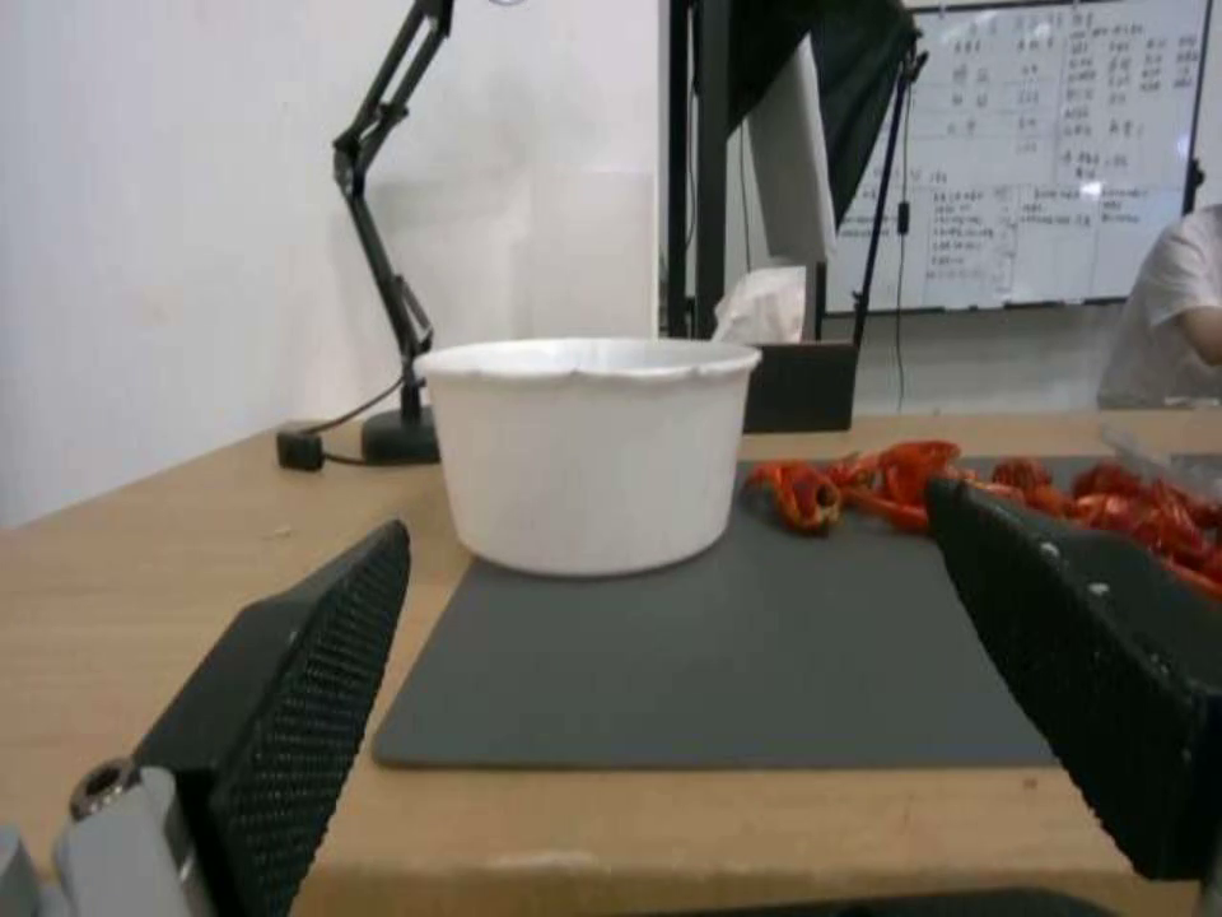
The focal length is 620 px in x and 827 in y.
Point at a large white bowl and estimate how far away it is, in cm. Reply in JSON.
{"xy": [592, 450], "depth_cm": 31.3}
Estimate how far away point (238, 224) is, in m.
0.753
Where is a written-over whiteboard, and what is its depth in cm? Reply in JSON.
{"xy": [1054, 110], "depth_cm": 234.4}
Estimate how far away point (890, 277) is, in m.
2.480
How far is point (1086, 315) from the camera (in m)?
2.610
